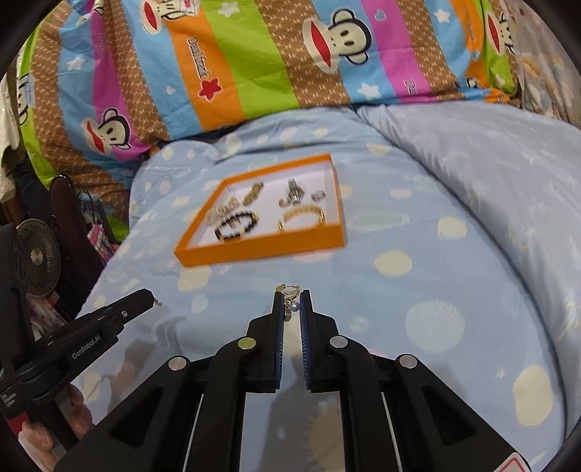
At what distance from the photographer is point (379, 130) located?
42.9 cm

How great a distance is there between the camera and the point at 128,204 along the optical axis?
26.62 inches

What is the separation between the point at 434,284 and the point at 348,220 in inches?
4.96

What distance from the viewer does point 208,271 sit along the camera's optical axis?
0.259 meters

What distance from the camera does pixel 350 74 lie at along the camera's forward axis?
0.481 metres

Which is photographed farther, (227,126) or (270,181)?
(227,126)

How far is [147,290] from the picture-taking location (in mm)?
169

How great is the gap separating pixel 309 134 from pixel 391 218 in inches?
13.16

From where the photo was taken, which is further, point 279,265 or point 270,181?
point 270,181

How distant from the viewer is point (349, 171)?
0.347 metres

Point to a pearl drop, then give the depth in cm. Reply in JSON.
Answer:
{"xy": [289, 296], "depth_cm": 12.5}

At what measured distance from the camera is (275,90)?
20.11 inches

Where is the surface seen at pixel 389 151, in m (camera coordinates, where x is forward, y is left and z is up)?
(0.355, -0.175, 0.168)

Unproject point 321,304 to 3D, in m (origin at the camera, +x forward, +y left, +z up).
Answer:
(0.183, -0.024, -0.051)

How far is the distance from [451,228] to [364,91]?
1.678 ft

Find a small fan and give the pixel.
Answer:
(36, 258)

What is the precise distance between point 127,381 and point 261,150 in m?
0.517

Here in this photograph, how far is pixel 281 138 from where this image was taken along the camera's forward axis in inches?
19.75

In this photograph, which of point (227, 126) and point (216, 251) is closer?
point (216, 251)
